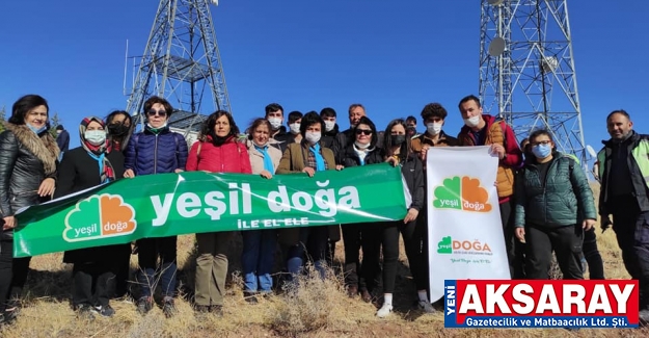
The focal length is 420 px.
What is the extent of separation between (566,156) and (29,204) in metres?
5.60

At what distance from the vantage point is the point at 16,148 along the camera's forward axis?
4113 millimetres

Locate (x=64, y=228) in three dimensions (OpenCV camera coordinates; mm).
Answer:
(-2709, 618, 4434)

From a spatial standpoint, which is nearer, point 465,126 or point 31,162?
point 31,162

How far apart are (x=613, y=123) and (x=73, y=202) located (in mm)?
5838

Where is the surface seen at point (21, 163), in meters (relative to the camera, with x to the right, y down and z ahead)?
(-2.98, -0.05, 4.18)

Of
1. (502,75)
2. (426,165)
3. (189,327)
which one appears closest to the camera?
(189,327)

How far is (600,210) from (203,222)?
443cm

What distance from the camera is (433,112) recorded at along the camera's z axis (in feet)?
16.3

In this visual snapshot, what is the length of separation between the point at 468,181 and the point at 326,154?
1.68 m

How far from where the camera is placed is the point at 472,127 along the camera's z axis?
500 centimetres

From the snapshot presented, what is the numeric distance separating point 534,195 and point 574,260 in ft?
2.50

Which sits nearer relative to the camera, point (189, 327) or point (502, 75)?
point (189, 327)

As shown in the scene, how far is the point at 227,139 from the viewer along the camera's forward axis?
4691 millimetres

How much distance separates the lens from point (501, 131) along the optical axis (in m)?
4.84

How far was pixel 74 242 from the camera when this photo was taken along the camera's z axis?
442 cm

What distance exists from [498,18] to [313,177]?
22.4 meters

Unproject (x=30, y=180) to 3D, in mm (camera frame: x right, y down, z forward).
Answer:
(-2950, 115, 4266)

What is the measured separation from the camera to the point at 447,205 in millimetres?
4785

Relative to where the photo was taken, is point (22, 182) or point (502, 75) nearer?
point (22, 182)

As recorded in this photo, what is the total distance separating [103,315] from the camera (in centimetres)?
443

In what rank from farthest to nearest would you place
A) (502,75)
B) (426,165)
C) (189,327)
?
1. (502,75)
2. (426,165)
3. (189,327)

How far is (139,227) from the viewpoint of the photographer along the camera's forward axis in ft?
14.7
